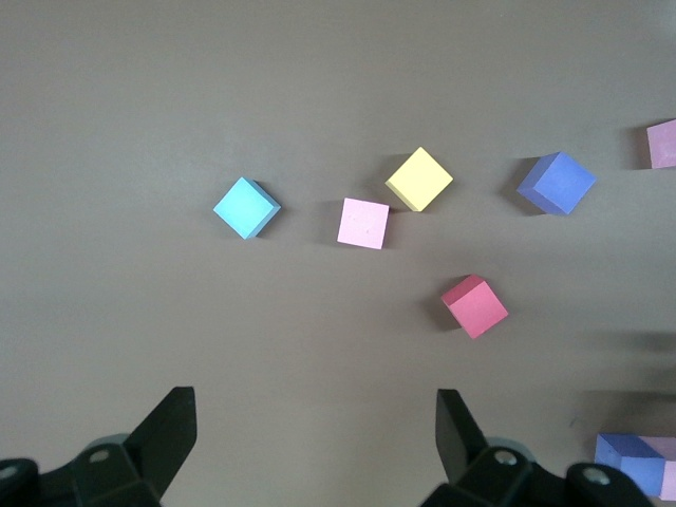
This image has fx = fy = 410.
The 3D distance between the surface at (509, 158) and the surface at (252, 151) comes to 37 centimeters.
The 3D distance between the surface at (231, 91) and the surface at (625, 381) comes to 74 centimeters.
The 3D distance between the surface at (117, 321) and the surface at (223, 131) comes to 34 centimeters.
The distance between the lens and the surface at (625, 381) is 63 centimeters.
